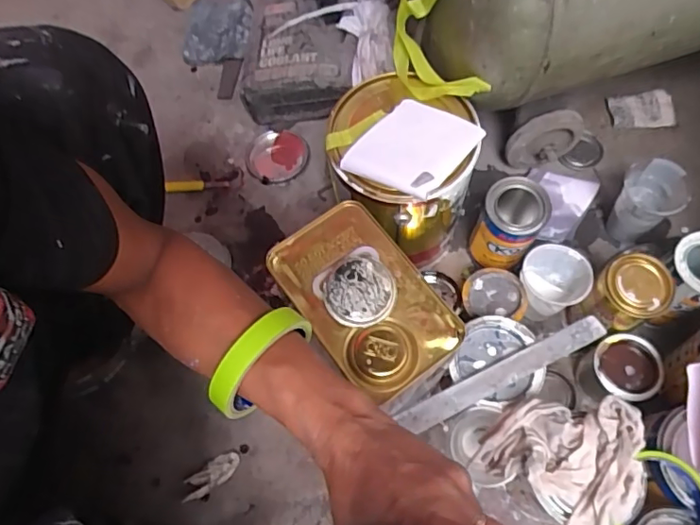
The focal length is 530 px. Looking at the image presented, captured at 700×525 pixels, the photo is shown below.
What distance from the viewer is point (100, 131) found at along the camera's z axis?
14.62 inches

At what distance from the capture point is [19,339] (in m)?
0.323

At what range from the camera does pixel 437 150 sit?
55.4cm

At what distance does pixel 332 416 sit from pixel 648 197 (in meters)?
0.568

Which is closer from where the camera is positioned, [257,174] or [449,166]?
[449,166]

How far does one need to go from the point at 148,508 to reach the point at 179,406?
122 millimetres

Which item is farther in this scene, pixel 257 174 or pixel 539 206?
pixel 257 174

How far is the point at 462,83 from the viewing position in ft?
1.788

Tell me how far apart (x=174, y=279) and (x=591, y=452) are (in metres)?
0.394

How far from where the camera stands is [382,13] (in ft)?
2.740

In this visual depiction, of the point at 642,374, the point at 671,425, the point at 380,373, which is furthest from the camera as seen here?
the point at 642,374

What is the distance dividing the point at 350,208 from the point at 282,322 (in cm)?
15.1

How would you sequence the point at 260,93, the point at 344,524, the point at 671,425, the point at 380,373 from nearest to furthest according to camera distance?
the point at 344,524 < the point at 380,373 < the point at 671,425 < the point at 260,93

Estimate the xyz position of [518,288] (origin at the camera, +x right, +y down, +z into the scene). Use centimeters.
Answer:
(20.3, 3.1, 63.8)

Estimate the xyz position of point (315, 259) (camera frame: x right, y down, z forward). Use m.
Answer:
(-0.030, -0.003, 0.472)

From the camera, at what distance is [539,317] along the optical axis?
685 mm

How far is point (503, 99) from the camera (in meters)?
0.560

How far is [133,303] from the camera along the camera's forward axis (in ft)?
1.284

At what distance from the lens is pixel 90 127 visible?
14.23 inches

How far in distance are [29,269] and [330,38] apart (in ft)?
2.145

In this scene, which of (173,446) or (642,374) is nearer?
(642,374)

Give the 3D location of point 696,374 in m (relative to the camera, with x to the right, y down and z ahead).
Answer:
(0.343, 0.111, 0.522)

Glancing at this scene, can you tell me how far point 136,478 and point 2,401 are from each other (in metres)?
0.353
